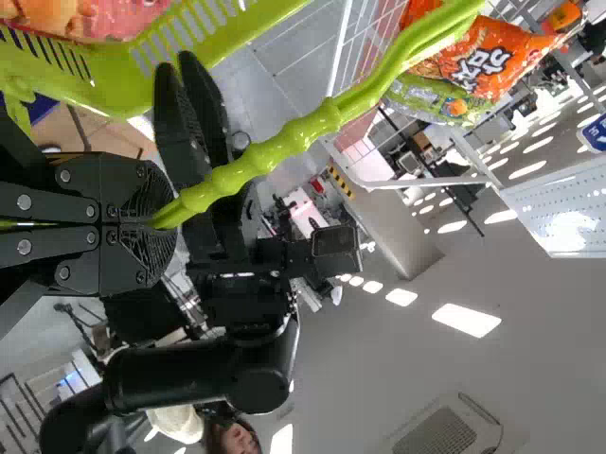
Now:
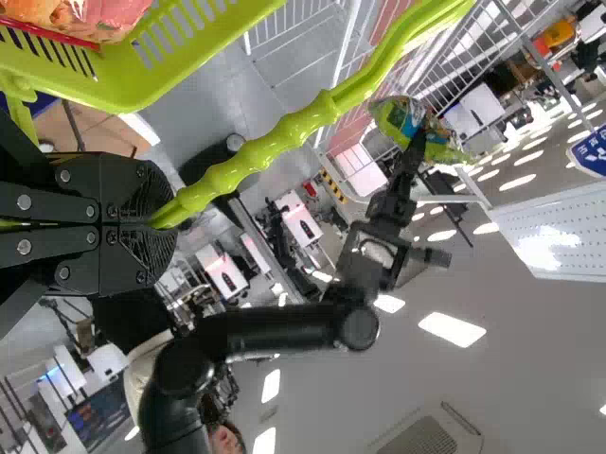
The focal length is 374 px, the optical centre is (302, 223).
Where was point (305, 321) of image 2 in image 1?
moved
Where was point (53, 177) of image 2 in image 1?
on the gripper
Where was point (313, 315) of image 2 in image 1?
moved
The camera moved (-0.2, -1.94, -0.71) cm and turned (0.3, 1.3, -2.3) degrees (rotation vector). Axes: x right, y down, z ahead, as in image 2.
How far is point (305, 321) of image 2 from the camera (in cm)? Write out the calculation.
Same point in image 1: it moved, so can't triangulate
Estimated depth ≈ 56.5 cm
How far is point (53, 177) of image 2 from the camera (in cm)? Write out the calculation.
Same point in image 1: it moves with the camera, so can't triangulate
Estimated depth ≈ 14.0 cm
